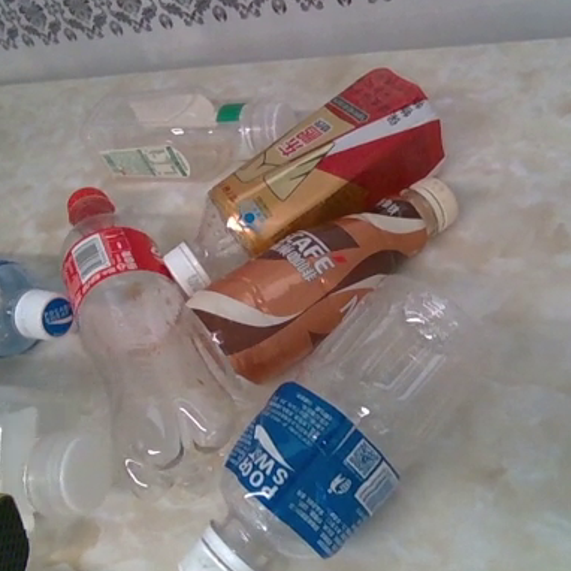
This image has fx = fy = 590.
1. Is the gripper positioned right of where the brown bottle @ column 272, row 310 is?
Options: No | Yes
Yes
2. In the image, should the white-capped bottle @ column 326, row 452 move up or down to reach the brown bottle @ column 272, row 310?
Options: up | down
up
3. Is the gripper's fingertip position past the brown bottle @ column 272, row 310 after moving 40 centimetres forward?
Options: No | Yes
Yes
